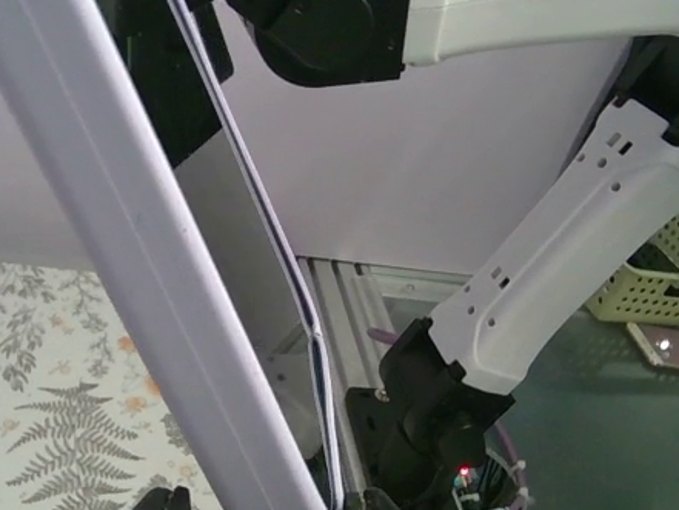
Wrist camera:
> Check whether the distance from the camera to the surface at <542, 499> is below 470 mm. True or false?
False.
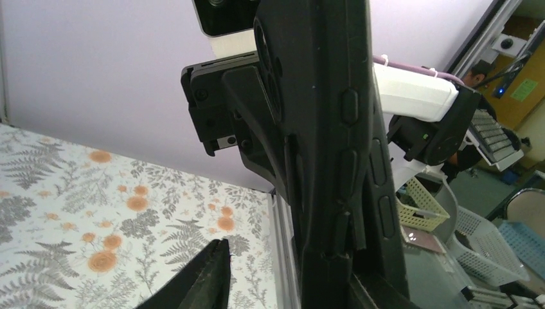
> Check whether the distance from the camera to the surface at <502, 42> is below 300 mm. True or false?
False.
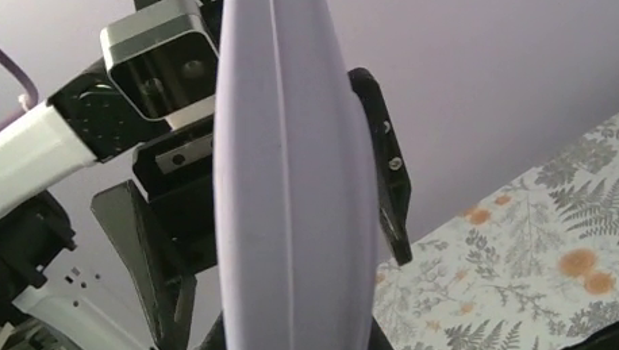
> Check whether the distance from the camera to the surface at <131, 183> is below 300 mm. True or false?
True.
